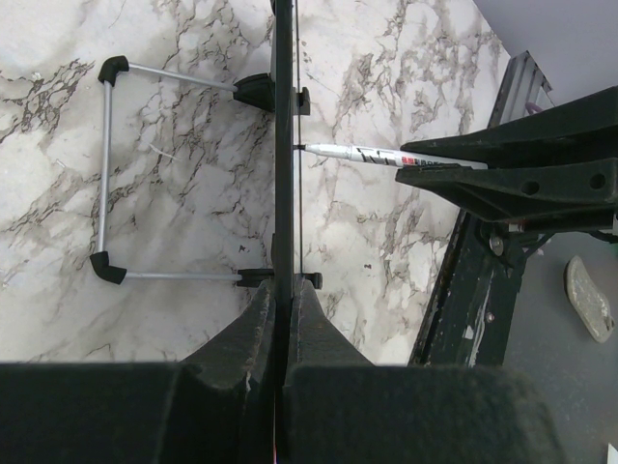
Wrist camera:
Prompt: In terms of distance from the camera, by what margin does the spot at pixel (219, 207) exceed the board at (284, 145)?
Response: 192 millimeters

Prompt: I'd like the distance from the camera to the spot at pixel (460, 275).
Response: 492 millimeters

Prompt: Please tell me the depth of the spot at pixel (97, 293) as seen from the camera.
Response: 263 millimeters

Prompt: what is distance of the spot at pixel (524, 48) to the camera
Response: 719 millimeters

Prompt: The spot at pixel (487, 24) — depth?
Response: 678 millimeters

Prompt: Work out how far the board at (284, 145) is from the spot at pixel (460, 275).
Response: 411 millimeters

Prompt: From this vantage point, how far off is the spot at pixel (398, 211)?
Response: 454 millimeters

